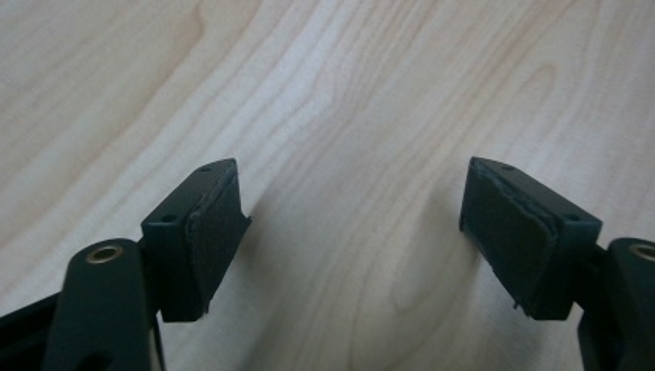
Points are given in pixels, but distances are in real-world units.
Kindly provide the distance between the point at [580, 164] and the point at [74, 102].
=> About 18.2 cm.
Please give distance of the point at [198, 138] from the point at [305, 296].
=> About 6.6 cm.
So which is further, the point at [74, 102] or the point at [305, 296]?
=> The point at [74, 102].
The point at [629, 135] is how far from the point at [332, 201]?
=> About 10.6 cm.
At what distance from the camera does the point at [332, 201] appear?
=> About 10.9 cm.
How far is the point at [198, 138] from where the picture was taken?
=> About 11.8 cm.
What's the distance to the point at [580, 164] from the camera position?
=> About 11.3 cm.
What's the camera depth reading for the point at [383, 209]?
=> About 10.8 cm.
